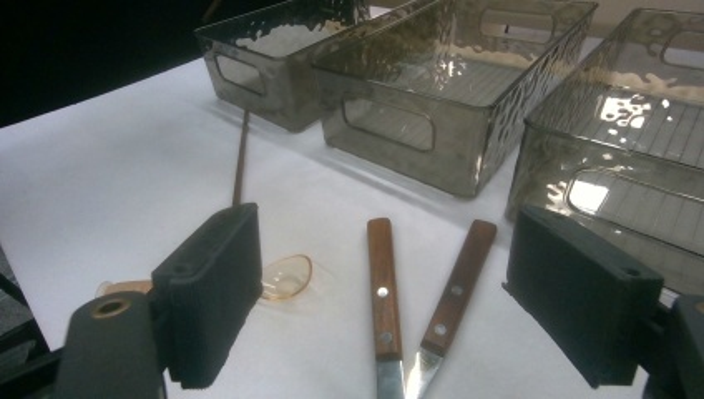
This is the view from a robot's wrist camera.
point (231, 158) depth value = 339 mm.
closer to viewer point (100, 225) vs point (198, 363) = Point (198, 363).
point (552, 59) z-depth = 290 mm.
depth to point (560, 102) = 246 mm.
